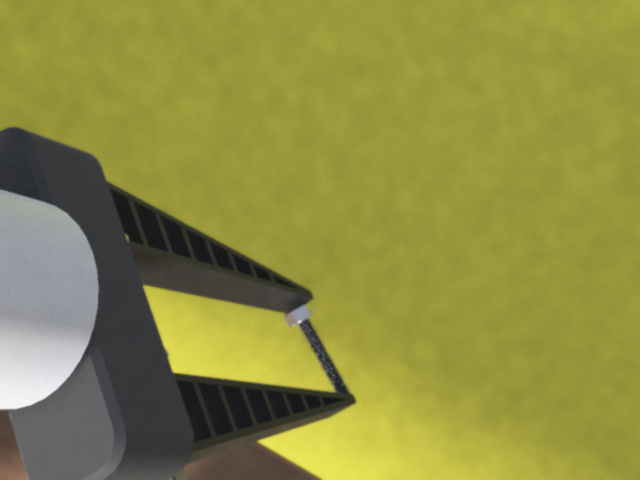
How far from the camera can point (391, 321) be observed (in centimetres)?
161.0

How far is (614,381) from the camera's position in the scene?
1584 millimetres

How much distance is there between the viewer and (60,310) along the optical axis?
0.773ft

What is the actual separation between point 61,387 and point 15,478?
0.535 metres

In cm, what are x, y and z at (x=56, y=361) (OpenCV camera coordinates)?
(-5.8, 2.7, 24.0)

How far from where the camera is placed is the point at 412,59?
1.672 meters

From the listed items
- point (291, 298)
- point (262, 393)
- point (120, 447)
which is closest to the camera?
point (120, 447)

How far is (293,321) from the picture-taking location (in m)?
0.387

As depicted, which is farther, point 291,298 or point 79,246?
point 291,298

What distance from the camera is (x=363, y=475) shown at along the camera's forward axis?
1577mm

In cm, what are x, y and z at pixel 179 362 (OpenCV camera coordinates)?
(-20.8, 18.1, 161.2)

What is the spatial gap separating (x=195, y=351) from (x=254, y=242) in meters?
0.184

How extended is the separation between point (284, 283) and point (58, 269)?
15.1cm

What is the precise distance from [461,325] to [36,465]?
1.384 metres

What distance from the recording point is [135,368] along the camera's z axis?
0.846 feet

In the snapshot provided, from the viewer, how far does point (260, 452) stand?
0.745 m

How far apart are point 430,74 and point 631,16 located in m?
0.321

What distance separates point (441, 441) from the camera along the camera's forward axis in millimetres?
1580

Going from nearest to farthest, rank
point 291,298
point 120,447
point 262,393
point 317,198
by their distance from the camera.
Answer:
point 120,447, point 262,393, point 291,298, point 317,198

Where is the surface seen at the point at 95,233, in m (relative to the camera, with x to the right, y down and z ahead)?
(-0.056, -0.002, 0.273)

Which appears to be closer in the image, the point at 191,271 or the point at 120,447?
the point at 120,447

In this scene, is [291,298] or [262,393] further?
[291,298]

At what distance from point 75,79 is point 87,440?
4.946 ft
